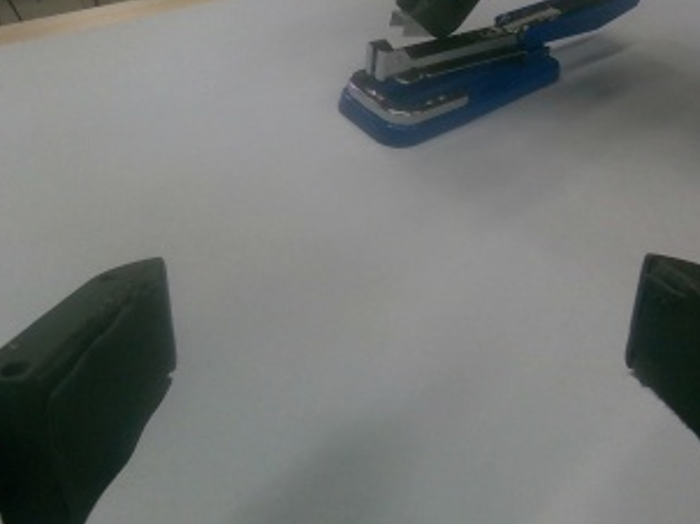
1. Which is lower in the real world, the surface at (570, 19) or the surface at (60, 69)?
The surface at (60, 69)
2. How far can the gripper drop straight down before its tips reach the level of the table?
5.9cm
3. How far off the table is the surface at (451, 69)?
2.4cm
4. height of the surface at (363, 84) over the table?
1.9cm
